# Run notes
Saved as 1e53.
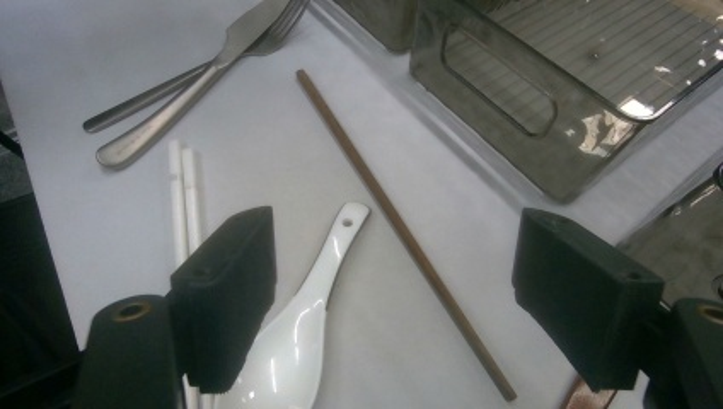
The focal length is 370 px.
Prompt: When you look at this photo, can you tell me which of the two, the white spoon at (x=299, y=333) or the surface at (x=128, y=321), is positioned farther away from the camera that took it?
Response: The white spoon at (x=299, y=333).

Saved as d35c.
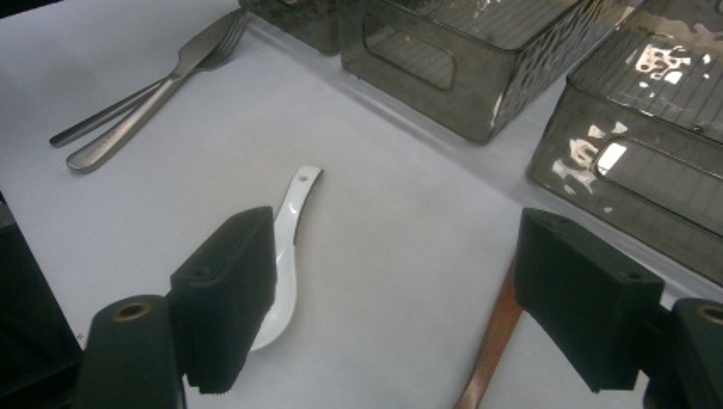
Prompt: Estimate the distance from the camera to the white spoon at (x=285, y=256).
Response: 8.2 in.

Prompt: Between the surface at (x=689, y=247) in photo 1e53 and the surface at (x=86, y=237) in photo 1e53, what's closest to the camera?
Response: The surface at (x=689, y=247) in photo 1e53.

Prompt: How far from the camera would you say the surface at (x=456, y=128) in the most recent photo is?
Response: 10.8 in.

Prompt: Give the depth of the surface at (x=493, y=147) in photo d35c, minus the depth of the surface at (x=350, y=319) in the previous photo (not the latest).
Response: 3.0 in.

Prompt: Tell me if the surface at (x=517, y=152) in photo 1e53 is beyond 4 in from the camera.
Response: Yes.

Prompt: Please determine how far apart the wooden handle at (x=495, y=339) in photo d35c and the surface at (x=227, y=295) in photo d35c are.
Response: 6.1 in.

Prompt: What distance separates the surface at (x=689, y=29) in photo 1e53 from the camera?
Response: 11.9 in.

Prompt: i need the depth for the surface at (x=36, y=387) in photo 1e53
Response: 8.6 in.

